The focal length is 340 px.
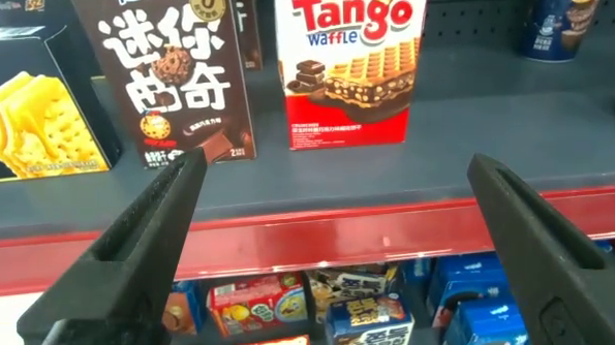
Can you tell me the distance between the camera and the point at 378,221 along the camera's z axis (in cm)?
23.4

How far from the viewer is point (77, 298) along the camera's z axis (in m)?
0.067

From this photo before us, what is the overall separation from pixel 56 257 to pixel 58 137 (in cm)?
8.9

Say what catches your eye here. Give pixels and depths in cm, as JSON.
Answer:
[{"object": "dark grey metal shelf", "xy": [433, 161], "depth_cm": 26.8}, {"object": "red-and-white cardboard waffle box", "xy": [352, 63], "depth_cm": 24.4}, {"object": "dark blue cylindrical crisp can", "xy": [563, 22], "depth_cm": 38.3}, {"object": "dark brown cardboard biscuit box", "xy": [176, 75], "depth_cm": 22.8}]

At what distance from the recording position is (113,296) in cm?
6.8

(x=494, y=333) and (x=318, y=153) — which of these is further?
(x=494, y=333)

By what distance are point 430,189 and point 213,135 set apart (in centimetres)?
16.5

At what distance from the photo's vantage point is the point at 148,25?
0.207 meters

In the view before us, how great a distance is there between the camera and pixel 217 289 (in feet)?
1.824

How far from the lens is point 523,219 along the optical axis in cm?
9.1

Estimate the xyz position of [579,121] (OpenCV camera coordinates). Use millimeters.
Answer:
(251, -47, 309)

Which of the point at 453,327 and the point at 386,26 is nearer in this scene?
the point at 386,26

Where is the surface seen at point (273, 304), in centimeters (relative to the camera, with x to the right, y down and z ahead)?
(-5.6, 21.9, 56.0)

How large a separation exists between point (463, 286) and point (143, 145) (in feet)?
1.586

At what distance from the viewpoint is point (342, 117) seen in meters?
0.269

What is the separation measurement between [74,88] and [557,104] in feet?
1.386

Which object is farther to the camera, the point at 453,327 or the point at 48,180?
the point at 453,327

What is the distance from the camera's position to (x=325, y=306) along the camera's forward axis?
1.849ft
